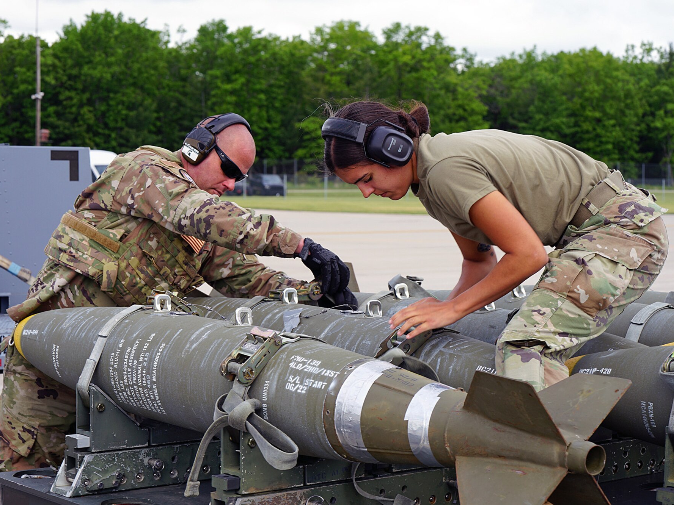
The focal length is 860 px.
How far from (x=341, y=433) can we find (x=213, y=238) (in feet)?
4.79

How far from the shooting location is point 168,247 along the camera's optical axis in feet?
14.3

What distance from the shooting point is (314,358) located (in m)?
2.93

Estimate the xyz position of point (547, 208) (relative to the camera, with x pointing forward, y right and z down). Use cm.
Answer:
(330, 81, -17)

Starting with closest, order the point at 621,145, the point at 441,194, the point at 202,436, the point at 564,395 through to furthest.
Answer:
the point at 564,395 < the point at 441,194 < the point at 202,436 < the point at 621,145

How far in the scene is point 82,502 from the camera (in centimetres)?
327

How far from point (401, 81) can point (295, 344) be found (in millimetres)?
69583

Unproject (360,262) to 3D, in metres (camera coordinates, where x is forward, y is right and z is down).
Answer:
(16.76, 0.45, 0.19)

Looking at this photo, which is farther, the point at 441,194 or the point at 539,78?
the point at 539,78

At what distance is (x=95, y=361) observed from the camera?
3469 mm

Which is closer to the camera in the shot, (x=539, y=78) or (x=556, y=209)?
(x=556, y=209)

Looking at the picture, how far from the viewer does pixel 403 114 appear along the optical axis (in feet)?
11.0

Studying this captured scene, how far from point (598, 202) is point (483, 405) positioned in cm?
129

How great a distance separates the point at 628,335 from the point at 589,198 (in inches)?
39.5

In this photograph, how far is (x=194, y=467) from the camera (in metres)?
3.06

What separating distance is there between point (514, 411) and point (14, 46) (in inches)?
2782

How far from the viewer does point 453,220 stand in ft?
10.8

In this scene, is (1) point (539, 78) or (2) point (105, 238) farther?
(1) point (539, 78)

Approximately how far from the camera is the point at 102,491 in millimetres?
3392

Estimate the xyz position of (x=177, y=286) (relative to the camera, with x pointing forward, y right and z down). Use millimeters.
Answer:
(4453, -827, 177)

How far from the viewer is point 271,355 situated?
2984 millimetres

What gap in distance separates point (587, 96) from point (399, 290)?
6871 centimetres

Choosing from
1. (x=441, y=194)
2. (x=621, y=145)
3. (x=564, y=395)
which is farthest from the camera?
(x=621, y=145)
